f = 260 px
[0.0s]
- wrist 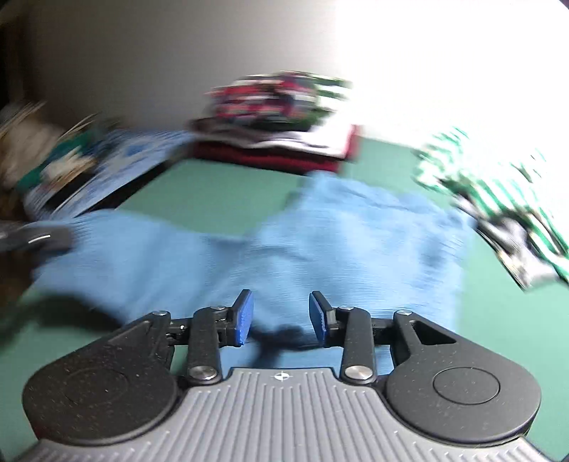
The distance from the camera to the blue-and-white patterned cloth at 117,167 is 53.0 cm.
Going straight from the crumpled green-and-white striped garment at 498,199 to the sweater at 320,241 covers 25.2 cm.
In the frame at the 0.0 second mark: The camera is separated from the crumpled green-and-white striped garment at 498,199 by 25.9 cm.
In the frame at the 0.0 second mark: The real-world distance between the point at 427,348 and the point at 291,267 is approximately 18.0 cm.
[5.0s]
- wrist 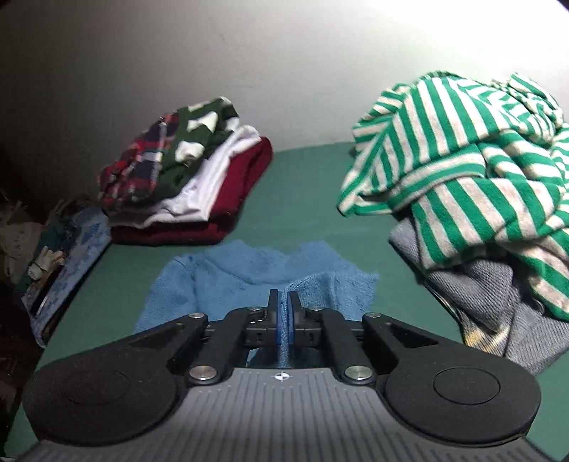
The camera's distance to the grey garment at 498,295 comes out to 12.0 cm.
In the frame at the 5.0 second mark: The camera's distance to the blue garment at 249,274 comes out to 24.4 cm.
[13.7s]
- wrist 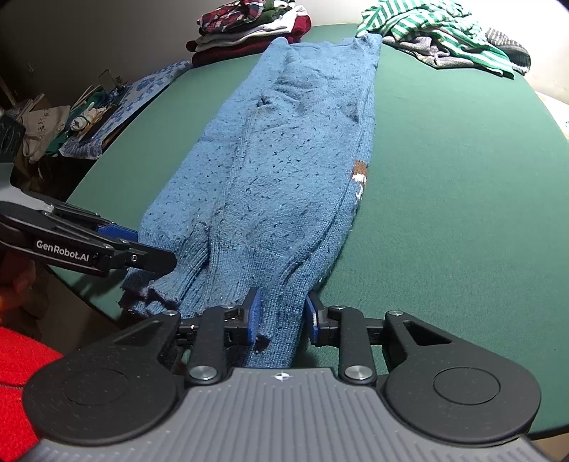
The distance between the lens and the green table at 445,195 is 19.0 cm.
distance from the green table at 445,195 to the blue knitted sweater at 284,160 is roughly 14.2 cm
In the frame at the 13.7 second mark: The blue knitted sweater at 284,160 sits 22.4 cm from the camera.
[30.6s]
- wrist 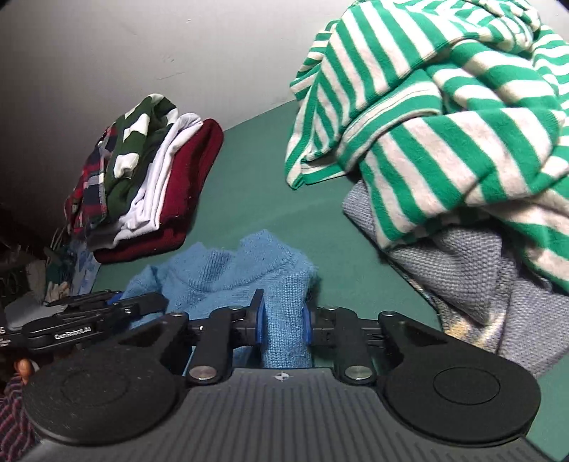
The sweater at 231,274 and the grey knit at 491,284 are 16.4 cm apart.
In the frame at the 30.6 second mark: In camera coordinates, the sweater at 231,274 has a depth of 18.8 cm.
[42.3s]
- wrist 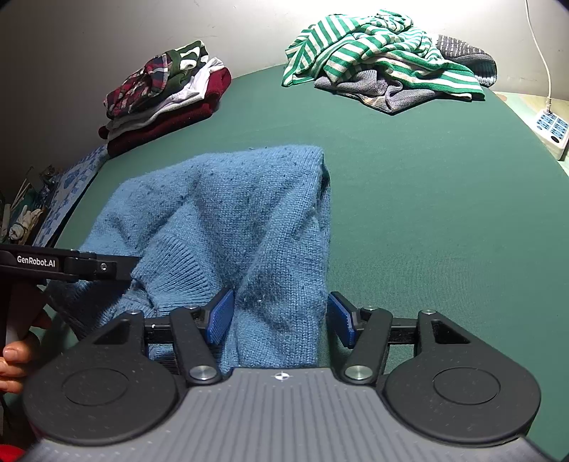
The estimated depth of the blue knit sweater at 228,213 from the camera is 16.0 cm.
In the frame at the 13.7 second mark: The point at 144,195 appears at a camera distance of 29.2 cm.
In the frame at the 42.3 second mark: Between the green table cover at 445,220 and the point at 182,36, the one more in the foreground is the green table cover at 445,220.
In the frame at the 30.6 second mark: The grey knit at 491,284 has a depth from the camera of 8.8 cm.
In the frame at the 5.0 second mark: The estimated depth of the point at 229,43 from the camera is 32.2 cm.
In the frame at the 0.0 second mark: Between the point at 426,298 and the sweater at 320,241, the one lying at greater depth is the sweater at 320,241.
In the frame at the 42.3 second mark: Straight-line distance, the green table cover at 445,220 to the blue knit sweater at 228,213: 16.4 cm.
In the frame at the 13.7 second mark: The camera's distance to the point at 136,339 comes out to 7.1 cm.
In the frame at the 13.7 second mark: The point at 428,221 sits 18.2 cm from the camera.
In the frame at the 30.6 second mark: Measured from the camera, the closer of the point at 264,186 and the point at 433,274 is the point at 433,274.
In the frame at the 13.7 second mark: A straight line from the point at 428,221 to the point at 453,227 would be 2.1 cm long.
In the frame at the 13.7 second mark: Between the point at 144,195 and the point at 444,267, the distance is 32.0 cm.
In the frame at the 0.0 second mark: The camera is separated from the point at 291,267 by 23.9 cm.
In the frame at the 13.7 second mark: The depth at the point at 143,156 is 35.4 cm.
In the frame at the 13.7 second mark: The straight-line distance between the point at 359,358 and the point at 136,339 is 6.8 cm.
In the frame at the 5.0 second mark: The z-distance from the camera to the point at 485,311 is 12.6 cm.
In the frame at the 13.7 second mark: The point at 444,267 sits 15.9 cm from the camera.
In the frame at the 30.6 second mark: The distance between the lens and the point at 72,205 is 30.7 cm.
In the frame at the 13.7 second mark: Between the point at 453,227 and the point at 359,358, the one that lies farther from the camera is the point at 453,227.
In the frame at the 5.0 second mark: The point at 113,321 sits 27.7 cm from the camera.
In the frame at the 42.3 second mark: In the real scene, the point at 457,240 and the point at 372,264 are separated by 7.1 cm, point to point.
